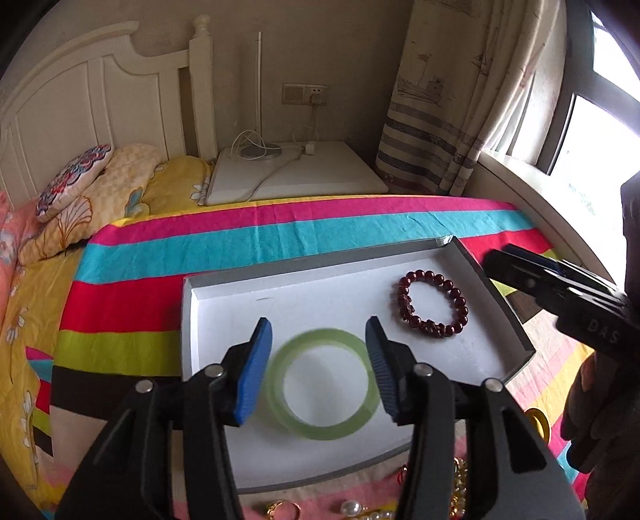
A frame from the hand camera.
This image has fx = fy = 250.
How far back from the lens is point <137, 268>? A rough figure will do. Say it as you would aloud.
Twenty-three centimetres
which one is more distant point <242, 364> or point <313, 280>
Point <313, 280>
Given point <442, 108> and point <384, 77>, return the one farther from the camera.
Point <384, 77>
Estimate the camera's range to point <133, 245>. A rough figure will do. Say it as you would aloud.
Twenty-five centimetres
